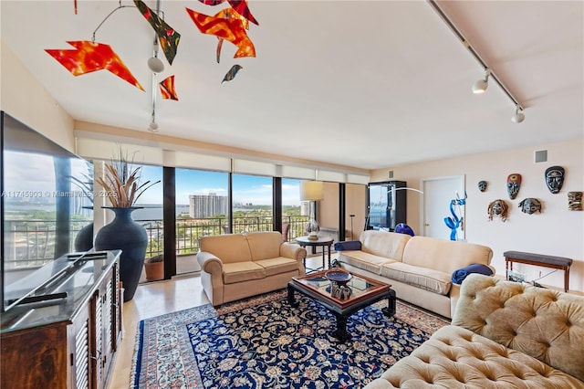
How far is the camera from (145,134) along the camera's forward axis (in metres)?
3.31

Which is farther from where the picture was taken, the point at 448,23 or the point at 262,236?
the point at 262,236

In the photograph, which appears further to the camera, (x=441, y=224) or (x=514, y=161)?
(x=441, y=224)

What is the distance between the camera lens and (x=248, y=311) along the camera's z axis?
102 inches

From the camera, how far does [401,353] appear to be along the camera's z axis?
1.89 meters

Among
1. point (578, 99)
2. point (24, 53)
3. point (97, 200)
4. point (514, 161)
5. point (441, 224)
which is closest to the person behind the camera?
point (24, 53)

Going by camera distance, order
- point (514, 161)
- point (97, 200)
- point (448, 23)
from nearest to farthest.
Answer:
point (448, 23), point (97, 200), point (514, 161)

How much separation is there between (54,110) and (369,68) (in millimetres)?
3018

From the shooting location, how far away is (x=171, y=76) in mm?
1797

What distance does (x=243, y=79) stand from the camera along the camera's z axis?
187 centimetres

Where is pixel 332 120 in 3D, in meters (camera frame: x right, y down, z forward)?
(0.50, -0.90, 2.78)

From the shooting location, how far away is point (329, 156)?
4.82m

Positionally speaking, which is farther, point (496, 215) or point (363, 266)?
point (496, 215)

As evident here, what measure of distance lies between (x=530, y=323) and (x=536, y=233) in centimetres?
370

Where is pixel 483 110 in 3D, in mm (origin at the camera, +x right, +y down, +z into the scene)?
(2071, -915, 2453)

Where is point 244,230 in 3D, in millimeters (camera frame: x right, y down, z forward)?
(-1008, 759, 4766)

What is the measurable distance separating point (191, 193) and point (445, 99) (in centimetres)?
376

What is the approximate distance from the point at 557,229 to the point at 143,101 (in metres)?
6.09

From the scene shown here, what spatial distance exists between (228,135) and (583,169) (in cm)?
539

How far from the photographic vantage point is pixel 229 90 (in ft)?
6.75

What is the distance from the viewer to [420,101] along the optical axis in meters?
2.25

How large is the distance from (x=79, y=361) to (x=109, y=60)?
152 centimetres

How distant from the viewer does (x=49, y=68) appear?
175 cm
